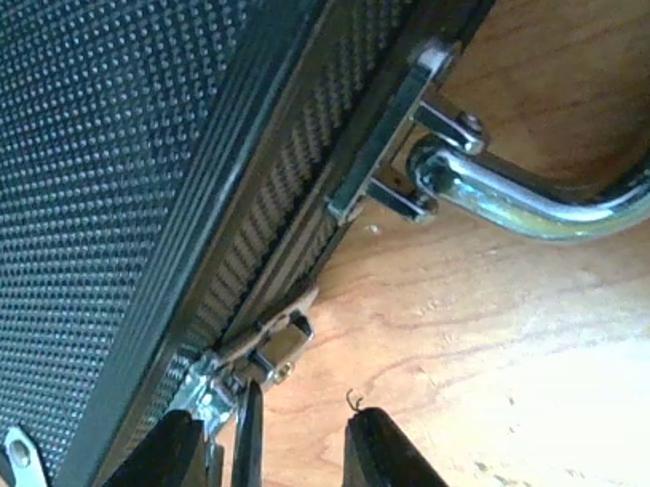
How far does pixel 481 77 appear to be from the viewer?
116 millimetres

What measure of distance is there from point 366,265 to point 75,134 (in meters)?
0.07

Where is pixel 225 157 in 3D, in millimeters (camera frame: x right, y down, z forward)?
(-12, -11, 76)

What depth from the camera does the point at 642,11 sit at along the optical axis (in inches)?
3.95

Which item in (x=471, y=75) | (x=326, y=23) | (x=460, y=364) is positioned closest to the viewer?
(x=326, y=23)

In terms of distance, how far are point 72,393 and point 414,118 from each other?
73 millimetres

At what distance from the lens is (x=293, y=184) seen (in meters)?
0.09

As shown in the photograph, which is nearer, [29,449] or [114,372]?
[114,372]

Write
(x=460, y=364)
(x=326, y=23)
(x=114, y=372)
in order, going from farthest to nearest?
(x=460, y=364) > (x=114, y=372) > (x=326, y=23)

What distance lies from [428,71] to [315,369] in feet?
0.29

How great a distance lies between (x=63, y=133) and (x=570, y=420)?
10.8cm

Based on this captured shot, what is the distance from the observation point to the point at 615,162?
10.9cm

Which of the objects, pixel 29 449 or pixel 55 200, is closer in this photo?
pixel 55 200

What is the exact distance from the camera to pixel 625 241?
11.3 cm

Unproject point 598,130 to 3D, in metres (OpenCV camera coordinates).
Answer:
(0.046, -0.019, 0.109)

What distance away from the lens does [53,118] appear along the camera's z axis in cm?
8.9

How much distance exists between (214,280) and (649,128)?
0.241ft

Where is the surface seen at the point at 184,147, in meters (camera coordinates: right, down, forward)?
(-0.018, -0.012, 0.080)

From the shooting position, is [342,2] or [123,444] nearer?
[342,2]

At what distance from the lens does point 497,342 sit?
0.431 feet

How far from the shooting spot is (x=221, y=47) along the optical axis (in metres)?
0.08

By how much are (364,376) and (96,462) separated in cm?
6.7

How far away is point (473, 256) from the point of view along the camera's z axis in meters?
0.13
